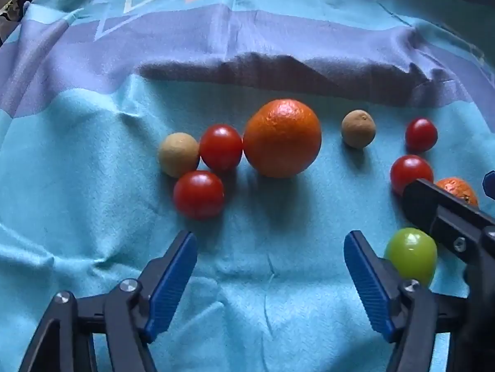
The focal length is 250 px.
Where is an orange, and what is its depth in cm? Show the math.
Location: (284, 133)
Endpoints: (242, 138), (321, 138)
Size in pixels = 321 - 242 = 79 px
Actual size ≈ 4.3 cm
Depth = focal length * actual size / size in pixels = 250 * 4.3 / 79 = 13.6 cm
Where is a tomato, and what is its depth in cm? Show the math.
Location: (199, 195)
Endpoints: (172, 195), (224, 195)
Size in pixels = 224 - 172 = 52 px
Actual size ≈ 2.8 cm
Depth = focal length * actual size / size in pixels = 250 * 2.8 / 52 = 13.5 cm
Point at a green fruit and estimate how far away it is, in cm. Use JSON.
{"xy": [412, 249], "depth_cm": 11.6}
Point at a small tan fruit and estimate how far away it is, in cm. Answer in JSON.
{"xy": [178, 155], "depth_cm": 13.5}
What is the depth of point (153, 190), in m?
0.135
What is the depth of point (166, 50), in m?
0.201
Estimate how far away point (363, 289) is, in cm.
9.0
